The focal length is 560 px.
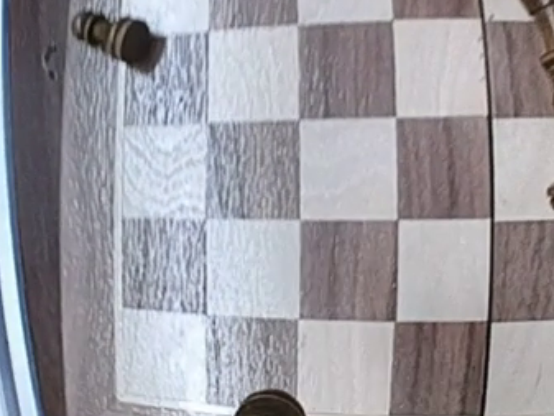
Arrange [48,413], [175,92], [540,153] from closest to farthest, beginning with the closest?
[540,153]
[175,92]
[48,413]

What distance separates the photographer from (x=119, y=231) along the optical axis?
0.18 m

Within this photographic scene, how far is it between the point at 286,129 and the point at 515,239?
3.05 inches

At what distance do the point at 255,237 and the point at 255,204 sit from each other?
10mm

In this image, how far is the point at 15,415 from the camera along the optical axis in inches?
8.58

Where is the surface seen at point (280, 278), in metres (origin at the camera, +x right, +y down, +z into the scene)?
(0.001, 0.022, 0.171)

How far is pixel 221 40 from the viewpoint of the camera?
0.571ft

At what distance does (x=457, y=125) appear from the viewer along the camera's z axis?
0.525ft

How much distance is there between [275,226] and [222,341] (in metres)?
0.04

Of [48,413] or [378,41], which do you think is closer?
[378,41]

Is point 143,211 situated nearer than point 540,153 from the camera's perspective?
No

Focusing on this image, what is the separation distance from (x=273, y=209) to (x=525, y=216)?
77mm

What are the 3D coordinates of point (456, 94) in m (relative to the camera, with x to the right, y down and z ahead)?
(0.054, -0.033, 0.160)

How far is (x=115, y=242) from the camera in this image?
0.596ft

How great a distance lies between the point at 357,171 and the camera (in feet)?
0.55

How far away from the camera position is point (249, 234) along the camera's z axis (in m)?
0.17

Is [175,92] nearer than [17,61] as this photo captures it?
Yes

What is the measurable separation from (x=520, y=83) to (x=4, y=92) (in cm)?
20.2

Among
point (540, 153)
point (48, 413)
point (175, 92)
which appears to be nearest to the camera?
point (540, 153)

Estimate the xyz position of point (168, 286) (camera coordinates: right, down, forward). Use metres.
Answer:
(-0.035, 0.026, 0.178)

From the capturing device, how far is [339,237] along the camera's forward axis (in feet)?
0.55

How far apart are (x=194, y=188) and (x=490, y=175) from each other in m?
0.09

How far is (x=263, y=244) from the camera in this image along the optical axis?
0.563 feet
